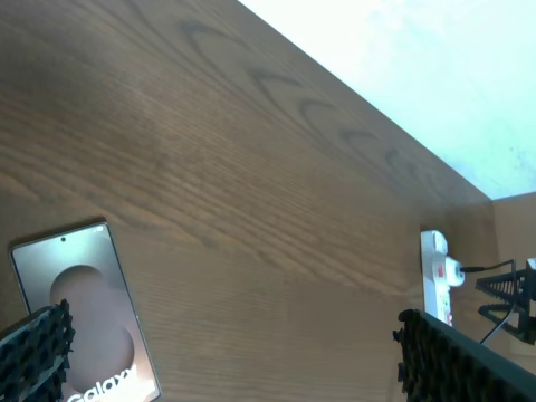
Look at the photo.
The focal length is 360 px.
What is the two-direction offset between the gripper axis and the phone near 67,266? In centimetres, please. 15 to the left, 11 down
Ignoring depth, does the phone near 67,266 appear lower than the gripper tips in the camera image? no
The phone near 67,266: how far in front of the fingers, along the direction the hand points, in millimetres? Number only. 177
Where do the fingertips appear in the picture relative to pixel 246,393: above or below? above
